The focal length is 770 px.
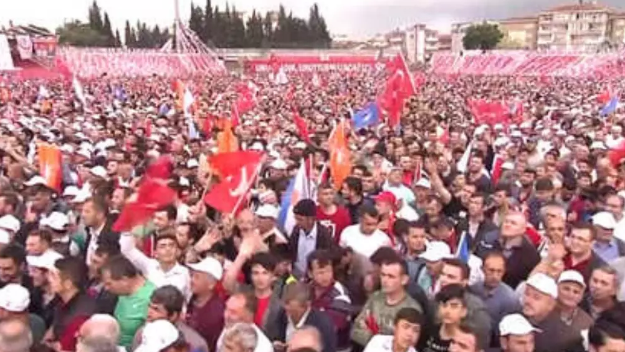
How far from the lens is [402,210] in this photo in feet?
23.1

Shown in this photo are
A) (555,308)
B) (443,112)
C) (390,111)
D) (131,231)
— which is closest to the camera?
(555,308)

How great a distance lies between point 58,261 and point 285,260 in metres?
1.54

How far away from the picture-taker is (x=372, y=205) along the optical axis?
6.19 meters

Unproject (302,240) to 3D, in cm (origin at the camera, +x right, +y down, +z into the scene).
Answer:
(-8, 51, 614)

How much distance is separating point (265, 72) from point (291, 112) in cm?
3627

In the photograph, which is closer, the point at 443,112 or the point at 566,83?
the point at 443,112

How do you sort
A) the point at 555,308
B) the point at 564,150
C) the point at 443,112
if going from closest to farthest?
the point at 555,308, the point at 564,150, the point at 443,112

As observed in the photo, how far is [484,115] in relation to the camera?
17643 millimetres

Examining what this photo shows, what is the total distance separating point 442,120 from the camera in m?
18.5

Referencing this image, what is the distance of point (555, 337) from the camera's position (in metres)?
4.08

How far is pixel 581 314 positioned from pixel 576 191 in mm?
4135

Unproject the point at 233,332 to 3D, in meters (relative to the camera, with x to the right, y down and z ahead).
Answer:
(-0.37, 0.74, 3.67)

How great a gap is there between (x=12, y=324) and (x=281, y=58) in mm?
63662

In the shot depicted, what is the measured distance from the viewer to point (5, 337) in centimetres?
369

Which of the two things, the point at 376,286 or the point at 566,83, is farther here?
the point at 566,83

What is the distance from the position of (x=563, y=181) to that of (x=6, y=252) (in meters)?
5.80

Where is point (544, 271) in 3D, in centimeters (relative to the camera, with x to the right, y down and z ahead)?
(149, 61, 493)

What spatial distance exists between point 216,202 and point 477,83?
38836 mm

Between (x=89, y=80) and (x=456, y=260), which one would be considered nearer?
(x=456, y=260)

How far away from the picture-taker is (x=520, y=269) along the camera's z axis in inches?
214

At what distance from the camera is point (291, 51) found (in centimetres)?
7767

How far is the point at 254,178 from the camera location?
22.6ft
